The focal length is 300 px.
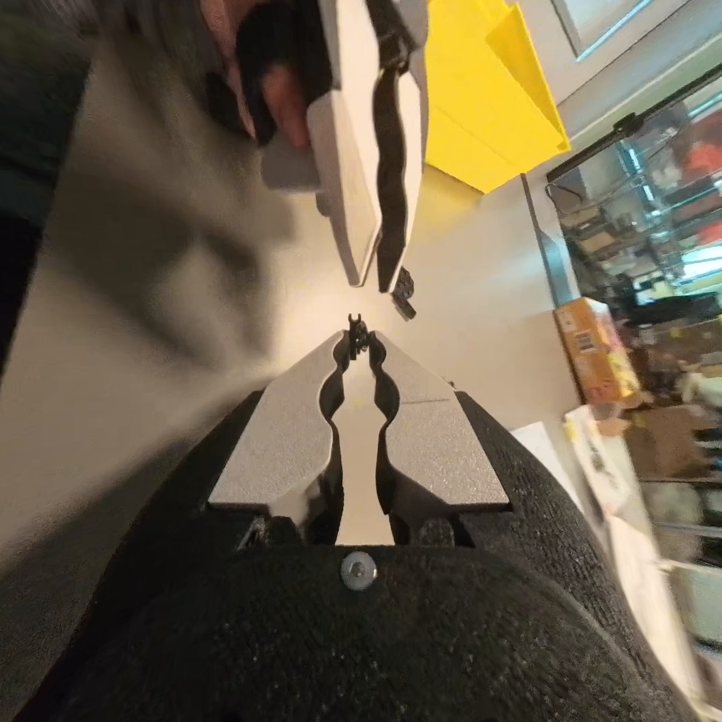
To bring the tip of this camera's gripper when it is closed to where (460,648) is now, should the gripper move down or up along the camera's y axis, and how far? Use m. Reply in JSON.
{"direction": "down", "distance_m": 0.053}

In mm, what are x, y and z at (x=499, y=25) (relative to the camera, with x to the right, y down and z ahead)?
(180, -438, 395)

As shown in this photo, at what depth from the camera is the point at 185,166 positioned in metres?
0.161

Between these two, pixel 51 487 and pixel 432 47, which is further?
pixel 432 47

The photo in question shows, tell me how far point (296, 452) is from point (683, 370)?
121.23 inches

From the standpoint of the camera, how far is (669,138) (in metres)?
2.655

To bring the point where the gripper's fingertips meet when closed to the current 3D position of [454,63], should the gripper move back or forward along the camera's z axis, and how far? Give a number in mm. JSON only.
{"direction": "forward", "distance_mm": 74}

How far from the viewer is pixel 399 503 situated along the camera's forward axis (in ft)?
0.238

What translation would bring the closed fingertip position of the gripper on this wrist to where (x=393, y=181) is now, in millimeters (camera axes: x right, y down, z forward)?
(15, -69, -14)

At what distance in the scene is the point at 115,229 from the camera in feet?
0.437

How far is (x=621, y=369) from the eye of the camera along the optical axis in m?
0.467

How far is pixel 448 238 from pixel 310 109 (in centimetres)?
25.5

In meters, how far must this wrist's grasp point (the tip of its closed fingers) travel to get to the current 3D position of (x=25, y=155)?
0.972

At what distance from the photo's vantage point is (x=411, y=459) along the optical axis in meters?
0.074

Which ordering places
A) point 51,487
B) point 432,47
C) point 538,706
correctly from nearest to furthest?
1. point 538,706
2. point 51,487
3. point 432,47

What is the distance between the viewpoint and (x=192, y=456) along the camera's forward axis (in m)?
0.075

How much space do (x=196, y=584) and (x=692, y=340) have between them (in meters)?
4.344

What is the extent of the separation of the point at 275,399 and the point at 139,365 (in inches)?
2.94

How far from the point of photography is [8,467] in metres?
0.097

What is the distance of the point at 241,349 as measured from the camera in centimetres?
15.5

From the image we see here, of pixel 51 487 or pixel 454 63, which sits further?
pixel 454 63

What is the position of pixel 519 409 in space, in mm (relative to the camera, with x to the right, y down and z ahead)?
(173, 53, 330)

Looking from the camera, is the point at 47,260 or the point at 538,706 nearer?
the point at 538,706

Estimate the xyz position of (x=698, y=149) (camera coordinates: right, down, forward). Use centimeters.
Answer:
(301.6, -189.1, 270.4)

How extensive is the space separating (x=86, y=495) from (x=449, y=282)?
0.301 m

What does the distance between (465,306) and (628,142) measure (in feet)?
12.743

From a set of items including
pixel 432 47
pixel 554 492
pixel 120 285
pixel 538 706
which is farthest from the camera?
pixel 432 47
